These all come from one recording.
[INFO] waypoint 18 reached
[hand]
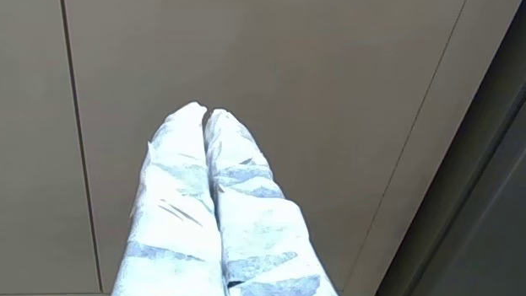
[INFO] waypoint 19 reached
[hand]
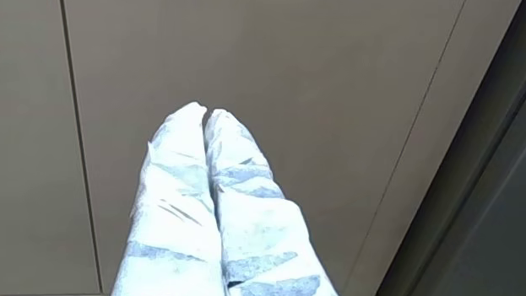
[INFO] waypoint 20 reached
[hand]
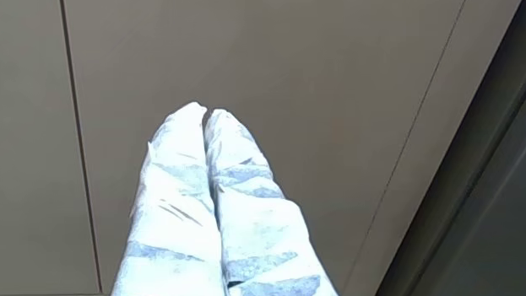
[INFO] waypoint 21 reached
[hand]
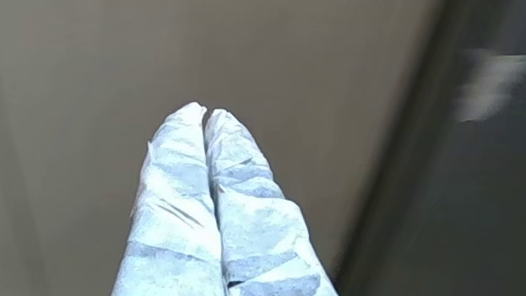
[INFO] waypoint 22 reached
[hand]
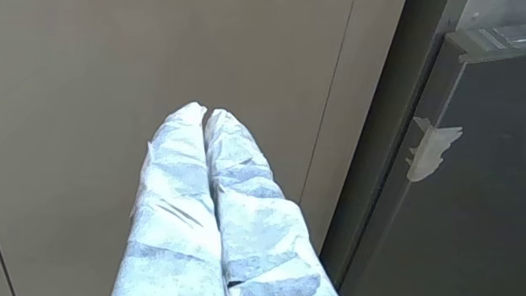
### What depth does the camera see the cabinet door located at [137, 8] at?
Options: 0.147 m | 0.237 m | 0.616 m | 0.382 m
0.616 m

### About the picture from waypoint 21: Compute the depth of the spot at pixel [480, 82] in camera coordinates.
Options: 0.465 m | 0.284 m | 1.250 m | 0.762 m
0.762 m

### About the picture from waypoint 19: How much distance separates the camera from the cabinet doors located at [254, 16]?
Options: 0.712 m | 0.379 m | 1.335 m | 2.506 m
0.712 m

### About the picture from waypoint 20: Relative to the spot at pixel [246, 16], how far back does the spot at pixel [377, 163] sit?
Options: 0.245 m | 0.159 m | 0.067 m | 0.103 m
0.245 m

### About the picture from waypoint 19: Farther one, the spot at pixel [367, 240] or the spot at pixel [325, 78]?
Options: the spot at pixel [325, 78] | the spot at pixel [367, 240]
the spot at pixel [367, 240]

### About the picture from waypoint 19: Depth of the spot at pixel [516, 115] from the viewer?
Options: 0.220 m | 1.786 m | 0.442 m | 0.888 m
0.888 m

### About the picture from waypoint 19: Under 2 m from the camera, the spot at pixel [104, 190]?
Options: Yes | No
Yes

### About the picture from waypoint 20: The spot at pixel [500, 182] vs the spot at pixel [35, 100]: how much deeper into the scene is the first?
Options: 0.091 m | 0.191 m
0.191 m

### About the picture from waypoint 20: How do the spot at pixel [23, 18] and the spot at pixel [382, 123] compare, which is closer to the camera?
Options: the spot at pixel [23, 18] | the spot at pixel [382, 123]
the spot at pixel [23, 18]

